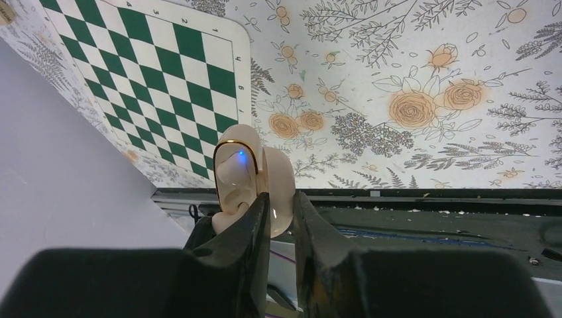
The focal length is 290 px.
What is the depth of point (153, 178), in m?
0.662
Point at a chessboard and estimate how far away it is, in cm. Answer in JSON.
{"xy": [157, 54], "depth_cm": 35.3}
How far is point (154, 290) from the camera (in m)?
0.031
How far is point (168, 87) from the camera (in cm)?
38.9
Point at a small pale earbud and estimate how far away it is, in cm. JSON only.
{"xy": [232, 175], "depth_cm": 14.3}
